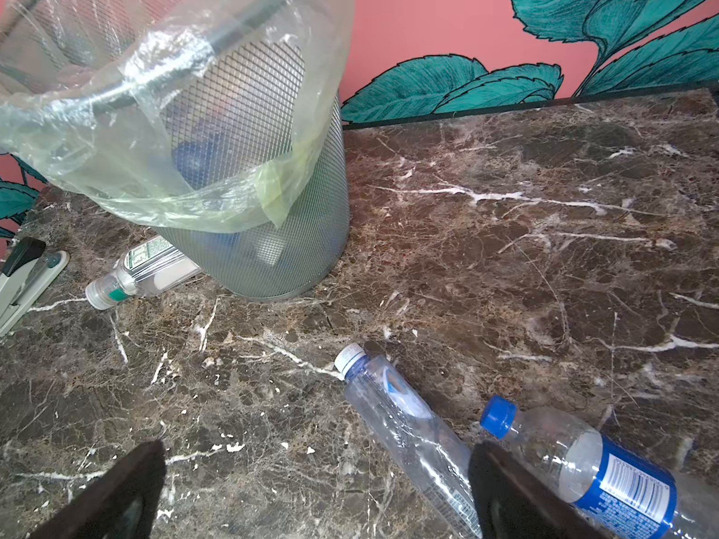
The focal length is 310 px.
**Question:** How far ahead, along the approach direction, is the liner seen at <164, 142> from the gripper fingers, in meters?
**Answer:** The remaining forward travel before the fingers are even with the liner seen at <164, 142> is 0.119 m.

**Question:** gripper axis vs the liner seen at <164, 142>: inside 0.05 m? Answer yes or no.
**Answer:** No

**Question:** Determine the displacement, expressed in the gripper frame, that brings the fingertips to the blue-label bottle seen at <591, 464>. I need it in meters.
**Answer:** The end effector reaches the blue-label bottle seen at <591, 464> with its fingertips after moving 0.201 m right, 0.120 m down and 0.078 m forward.

